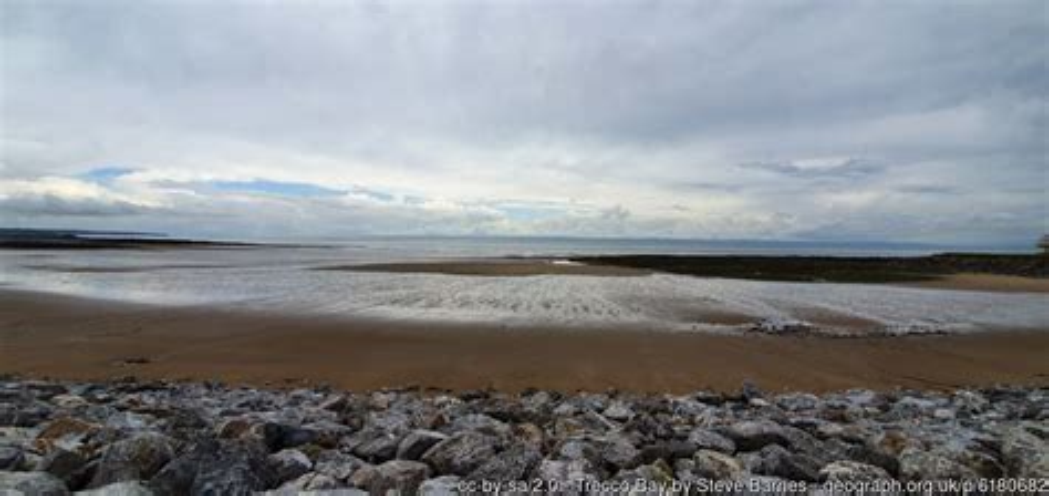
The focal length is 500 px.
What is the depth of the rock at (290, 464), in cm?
409.0
